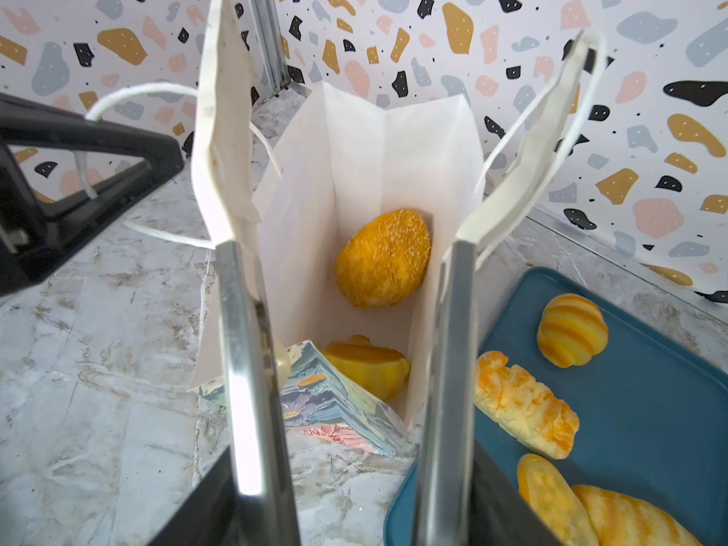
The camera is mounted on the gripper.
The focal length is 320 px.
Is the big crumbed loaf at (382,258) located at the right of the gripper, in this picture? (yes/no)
Yes.
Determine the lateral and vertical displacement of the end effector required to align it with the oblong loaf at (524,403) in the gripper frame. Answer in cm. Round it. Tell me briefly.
It's 18 cm right and 19 cm down.
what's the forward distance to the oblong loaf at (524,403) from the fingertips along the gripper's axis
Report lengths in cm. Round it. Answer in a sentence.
The oblong loaf at (524,403) lies ahead of the gripper tips, along the gripper axis, by 17 cm.
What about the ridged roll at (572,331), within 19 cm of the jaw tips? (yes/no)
No.
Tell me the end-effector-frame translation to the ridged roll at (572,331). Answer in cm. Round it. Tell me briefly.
Shift 25 cm right, 15 cm down and 23 cm forward.
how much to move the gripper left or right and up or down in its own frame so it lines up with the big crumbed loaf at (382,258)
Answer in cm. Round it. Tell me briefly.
Shift 3 cm right and 5 cm down.
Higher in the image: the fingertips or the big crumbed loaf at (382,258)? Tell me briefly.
In the image, the big crumbed loaf at (382,258) appears higher than the fingertips.
